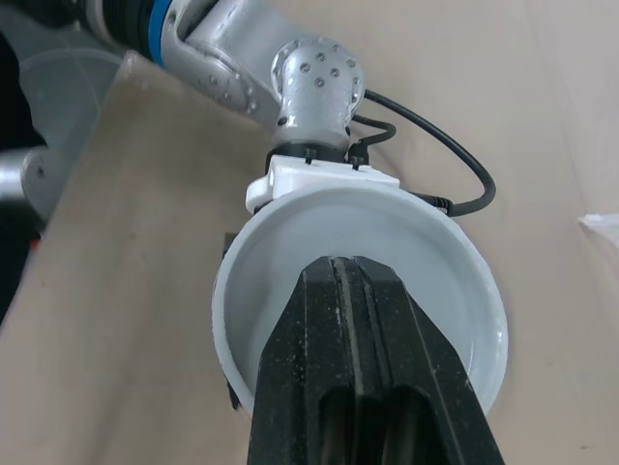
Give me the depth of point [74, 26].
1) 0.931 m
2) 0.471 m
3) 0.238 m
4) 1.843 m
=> 3) 0.238 m
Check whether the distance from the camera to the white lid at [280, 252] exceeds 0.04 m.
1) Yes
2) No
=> 1) Yes
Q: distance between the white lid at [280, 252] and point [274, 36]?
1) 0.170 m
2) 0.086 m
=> 1) 0.170 m
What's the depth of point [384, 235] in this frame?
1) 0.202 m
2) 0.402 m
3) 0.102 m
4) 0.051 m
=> 3) 0.102 m
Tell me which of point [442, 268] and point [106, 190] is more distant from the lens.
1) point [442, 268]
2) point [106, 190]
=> 2) point [106, 190]
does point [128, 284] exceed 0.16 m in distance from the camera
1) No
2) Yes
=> 2) Yes
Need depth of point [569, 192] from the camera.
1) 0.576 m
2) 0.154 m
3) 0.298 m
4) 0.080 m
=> 3) 0.298 m
